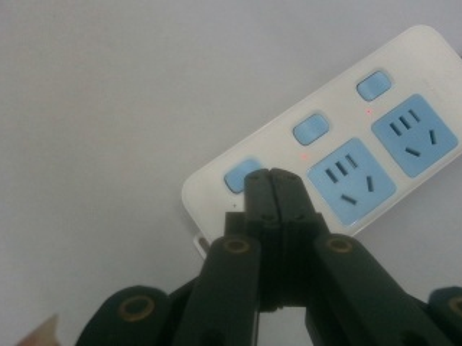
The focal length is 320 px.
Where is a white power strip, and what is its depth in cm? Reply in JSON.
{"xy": [377, 130], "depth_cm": 16.0}
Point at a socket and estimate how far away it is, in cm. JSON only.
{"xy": [412, 131], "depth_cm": 16.0}
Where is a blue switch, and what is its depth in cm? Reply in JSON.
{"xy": [376, 84], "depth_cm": 16.5}
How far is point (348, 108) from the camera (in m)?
0.16
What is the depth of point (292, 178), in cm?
11.2
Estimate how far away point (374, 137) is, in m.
0.16
